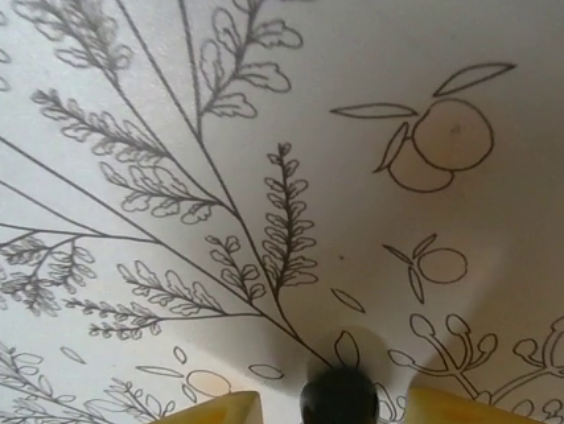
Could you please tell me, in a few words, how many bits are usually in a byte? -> Eight bits
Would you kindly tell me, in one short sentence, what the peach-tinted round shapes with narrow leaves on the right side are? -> They are printed drawings of fruit or berries with leaves.
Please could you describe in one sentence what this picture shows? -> A close view of a pale surface printed with dark outlines of leafy branches and plants, with a dark rounded object and yellow gripper tips at the bottom edge.
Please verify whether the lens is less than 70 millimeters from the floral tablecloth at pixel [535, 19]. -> yes
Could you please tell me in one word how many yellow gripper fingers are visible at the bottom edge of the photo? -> Two
